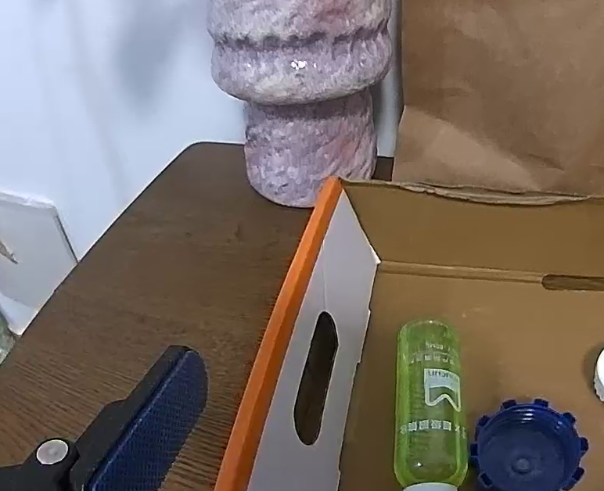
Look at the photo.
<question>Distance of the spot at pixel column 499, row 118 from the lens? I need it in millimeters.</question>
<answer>311 mm</answer>
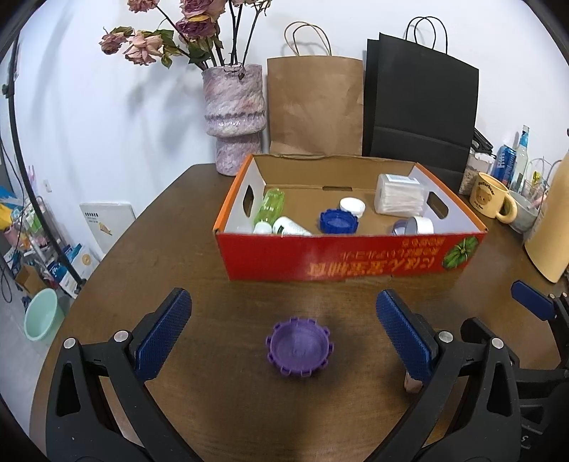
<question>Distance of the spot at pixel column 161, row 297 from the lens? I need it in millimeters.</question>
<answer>209 mm</answer>
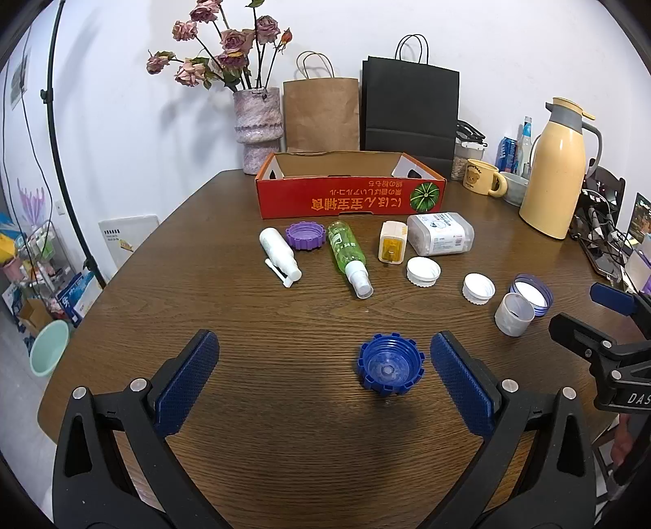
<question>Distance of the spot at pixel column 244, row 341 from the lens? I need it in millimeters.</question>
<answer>214 mm</answer>
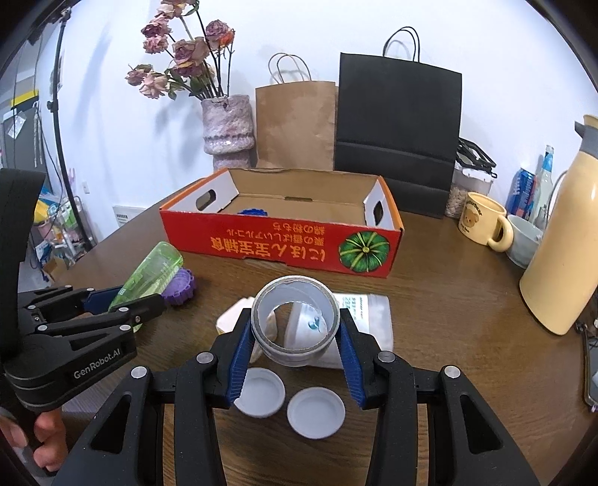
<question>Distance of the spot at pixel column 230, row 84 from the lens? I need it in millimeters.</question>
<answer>490 mm</answer>
